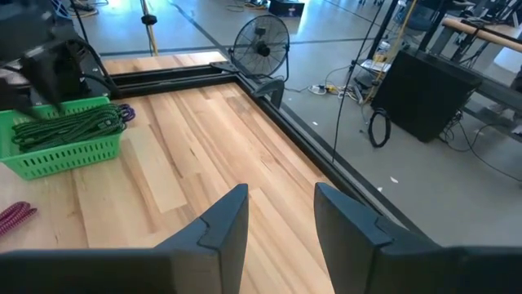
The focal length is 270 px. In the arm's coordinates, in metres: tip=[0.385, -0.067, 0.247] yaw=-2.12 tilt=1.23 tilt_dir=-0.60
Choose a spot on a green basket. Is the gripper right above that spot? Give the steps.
Green basket: pixel (66, 155)
Spot straight below the gripper: below the picture
Offset right in the picture ≈ -0.256 m
Offset up in the picture ≈ 0.208 m
Picture right, in the arm's axes = (cos(yaw), sin(yaw)) = (cos(-2.12), sin(-2.12)) = (-0.522, -0.853)
Picture up, in the arm's axes = (-sin(yaw), cos(yaw)) = (0.853, -0.522)
Move = offset right * picture right + offset up * picture up = -0.256 * (-0.522, -0.853) + 0.208 * (0.853, -0.522) = (0.311, 0.110) m
New position = tip + move = (0.385, -0.067) + (0.311, 0.110) = (0.696, 0.043) m
Distance to move = sqrt(0.311^2 + 0.110^2) = 0.330 m
Lined up (within 0.02 m)? 0.330 >= 0.02, so no
